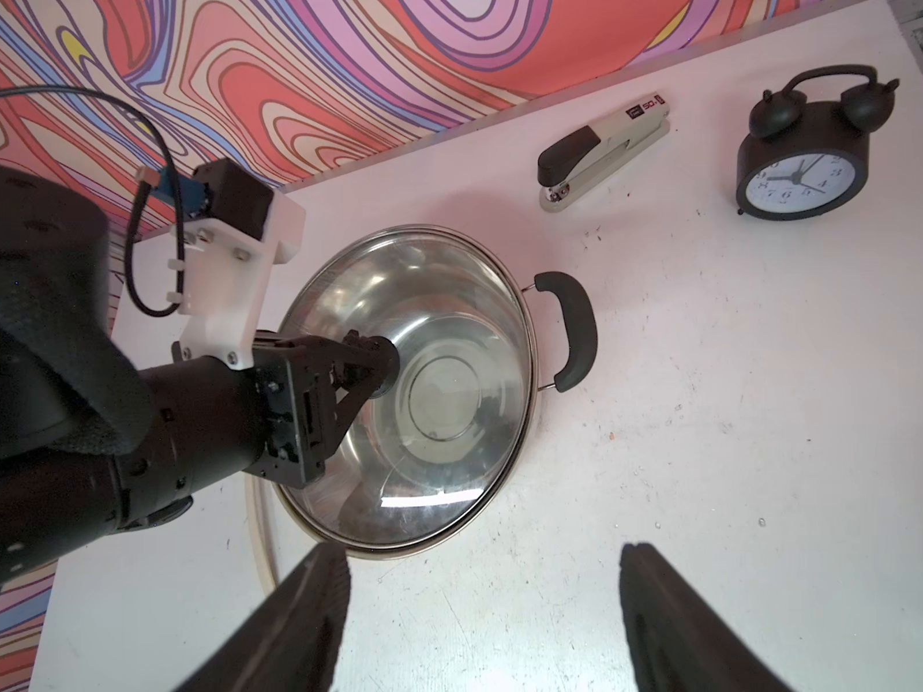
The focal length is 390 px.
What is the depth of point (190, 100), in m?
0.513
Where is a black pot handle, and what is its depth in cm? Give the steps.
Pixel: (573, 299)
Opposite edges: (558, 272), (580, 381)
Size in pixels = √((580 − 558)² + (381 − 272)²) = 111 px
Physical size ≈ 8.0 cm
Depth = focal length × physical size / size in pixels = 390 × 8.0 / 111 = 28.1 cm
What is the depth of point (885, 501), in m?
0.291
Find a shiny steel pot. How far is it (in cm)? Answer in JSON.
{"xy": [415, 286], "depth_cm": 40.8}
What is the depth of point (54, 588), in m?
0.549
